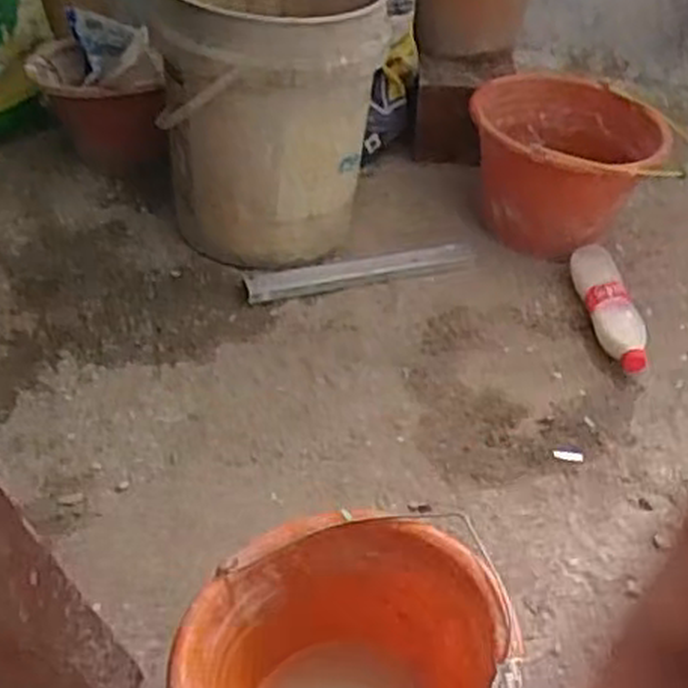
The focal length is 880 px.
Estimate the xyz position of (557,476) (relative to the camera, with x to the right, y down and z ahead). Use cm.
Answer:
(25.0, 15.4, 101.5)

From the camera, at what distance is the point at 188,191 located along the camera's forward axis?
4.111 ft

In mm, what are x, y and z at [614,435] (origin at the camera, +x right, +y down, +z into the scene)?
(336, 114, 1075)

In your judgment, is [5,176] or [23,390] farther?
[5,176]

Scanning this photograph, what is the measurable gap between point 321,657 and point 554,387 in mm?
508

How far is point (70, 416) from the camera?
1050 millimetres

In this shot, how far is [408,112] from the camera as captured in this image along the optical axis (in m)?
1.550

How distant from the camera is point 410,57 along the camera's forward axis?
1.486 meters

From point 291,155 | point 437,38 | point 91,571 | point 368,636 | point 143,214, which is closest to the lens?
point 368,636

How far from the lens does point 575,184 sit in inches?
47.50

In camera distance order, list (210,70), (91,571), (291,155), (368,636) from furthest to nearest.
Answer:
(291,155) → (210,70) → (91,571) → (368,636)

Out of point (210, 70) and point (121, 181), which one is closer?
point (210, 70)

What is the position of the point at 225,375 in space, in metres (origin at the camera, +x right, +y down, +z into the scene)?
(-0.150, 0.040, 1.121)

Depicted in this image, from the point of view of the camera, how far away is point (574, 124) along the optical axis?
1379 millimetres

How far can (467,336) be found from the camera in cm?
121.1

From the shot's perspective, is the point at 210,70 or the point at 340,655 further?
the point at 210,70

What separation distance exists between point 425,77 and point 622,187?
48.4 centimetres

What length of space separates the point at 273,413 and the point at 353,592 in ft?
1.139

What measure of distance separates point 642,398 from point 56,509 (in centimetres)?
72.4

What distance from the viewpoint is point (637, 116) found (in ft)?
4.385

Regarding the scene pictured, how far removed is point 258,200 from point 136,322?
0.764ft

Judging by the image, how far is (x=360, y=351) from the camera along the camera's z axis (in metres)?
1.179

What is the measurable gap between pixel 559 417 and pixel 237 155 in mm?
533
